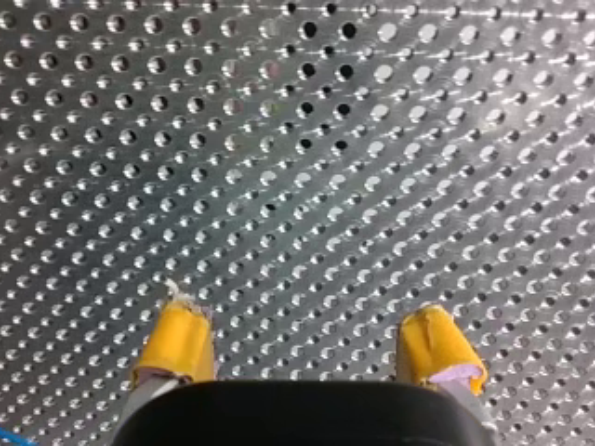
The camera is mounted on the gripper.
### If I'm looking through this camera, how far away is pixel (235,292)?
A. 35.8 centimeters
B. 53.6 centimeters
A. 35.8 centimeters

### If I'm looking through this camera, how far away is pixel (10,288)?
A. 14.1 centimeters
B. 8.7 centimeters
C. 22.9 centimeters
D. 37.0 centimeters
D. 37.0 centimeters

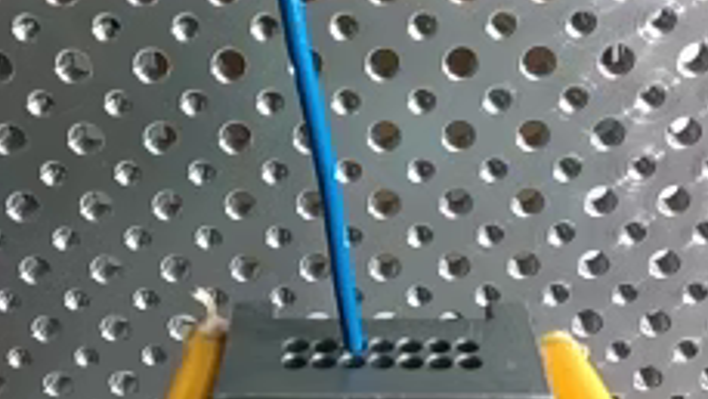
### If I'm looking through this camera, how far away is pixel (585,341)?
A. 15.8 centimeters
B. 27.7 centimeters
B. 27.7 centimeters

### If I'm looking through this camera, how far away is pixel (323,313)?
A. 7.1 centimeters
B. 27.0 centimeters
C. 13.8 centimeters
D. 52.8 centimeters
B. 27.0 centimeters

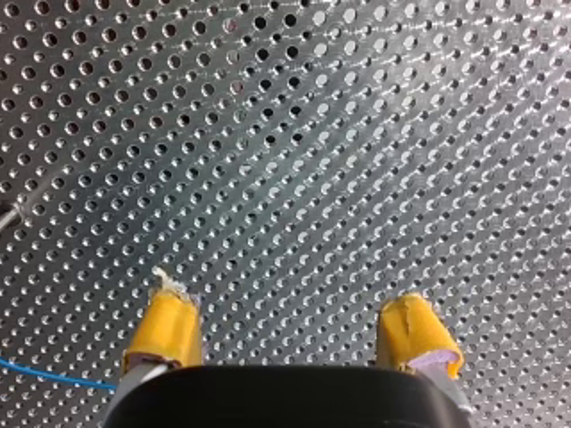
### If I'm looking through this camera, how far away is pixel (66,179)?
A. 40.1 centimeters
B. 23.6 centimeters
A. 40.1 centimeters

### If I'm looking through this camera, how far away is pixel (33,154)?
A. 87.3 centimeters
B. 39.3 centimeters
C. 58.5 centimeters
B. 39.3 centimeters

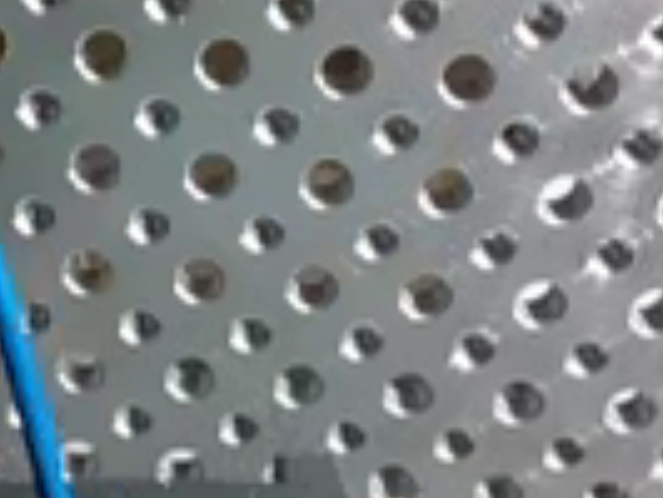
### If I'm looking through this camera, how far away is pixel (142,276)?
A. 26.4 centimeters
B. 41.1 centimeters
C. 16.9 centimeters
A. 26.4 centimeters

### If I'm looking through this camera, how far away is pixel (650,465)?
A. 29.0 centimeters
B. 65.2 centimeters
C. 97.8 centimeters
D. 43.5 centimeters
A. 29.0 centimeters

